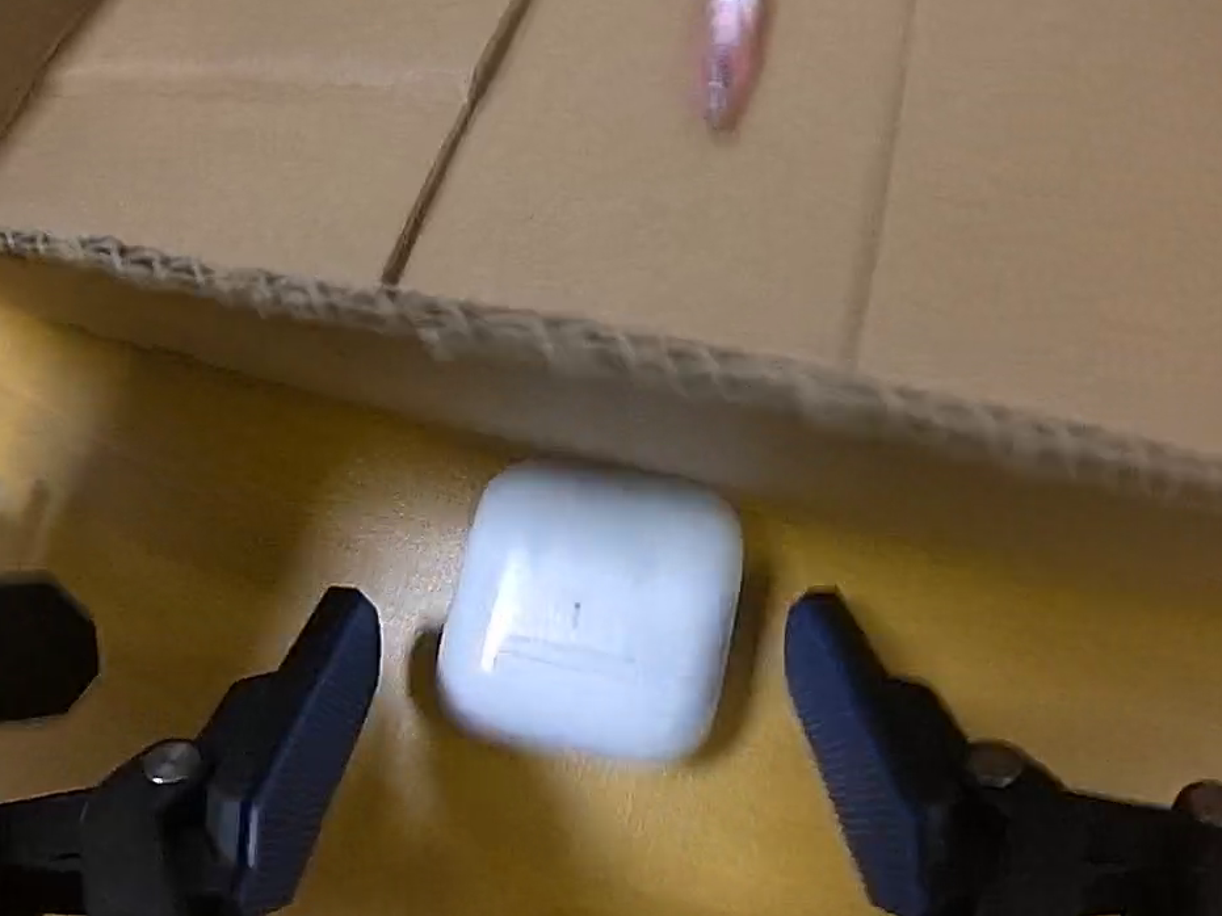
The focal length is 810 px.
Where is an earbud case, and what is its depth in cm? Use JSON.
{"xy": [593, 629], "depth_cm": 10.4}
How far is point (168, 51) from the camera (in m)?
0.182
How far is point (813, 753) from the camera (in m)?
0.095
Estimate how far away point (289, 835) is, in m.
0.074
